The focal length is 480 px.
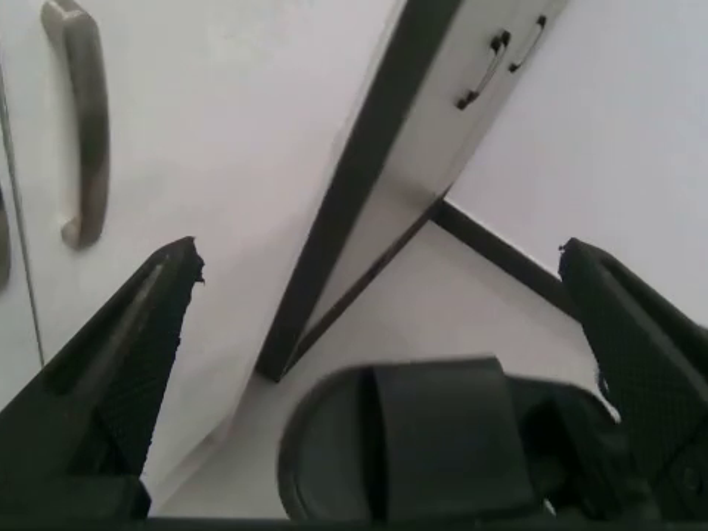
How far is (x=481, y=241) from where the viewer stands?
1.27 m

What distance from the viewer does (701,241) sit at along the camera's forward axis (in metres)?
1.05

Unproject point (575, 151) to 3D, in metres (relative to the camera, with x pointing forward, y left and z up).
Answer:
(1.072, -0.489, 0.253)

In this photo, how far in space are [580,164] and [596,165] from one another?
33 millimetres

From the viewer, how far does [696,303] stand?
1.12m

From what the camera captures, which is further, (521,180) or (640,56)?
(521,180)

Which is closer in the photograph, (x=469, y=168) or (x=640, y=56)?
(x=640, y=56)

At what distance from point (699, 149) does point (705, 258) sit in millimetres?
250

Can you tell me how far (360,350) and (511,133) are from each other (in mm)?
614

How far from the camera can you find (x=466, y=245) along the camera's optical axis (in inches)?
51.02

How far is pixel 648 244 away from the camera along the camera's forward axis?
110.2 cm

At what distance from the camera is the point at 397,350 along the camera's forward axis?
96.8 cm

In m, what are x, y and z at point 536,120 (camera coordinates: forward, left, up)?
(1.076, -0.402, 0.323)

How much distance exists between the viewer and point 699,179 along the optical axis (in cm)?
99.4

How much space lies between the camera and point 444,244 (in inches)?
49.56

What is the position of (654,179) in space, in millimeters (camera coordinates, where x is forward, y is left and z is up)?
(1031, -637, 184)

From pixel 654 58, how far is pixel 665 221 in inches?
13.69

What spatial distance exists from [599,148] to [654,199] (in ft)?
0.54

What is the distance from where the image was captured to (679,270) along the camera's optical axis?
110.1 centimetres

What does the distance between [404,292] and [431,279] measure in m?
0.10
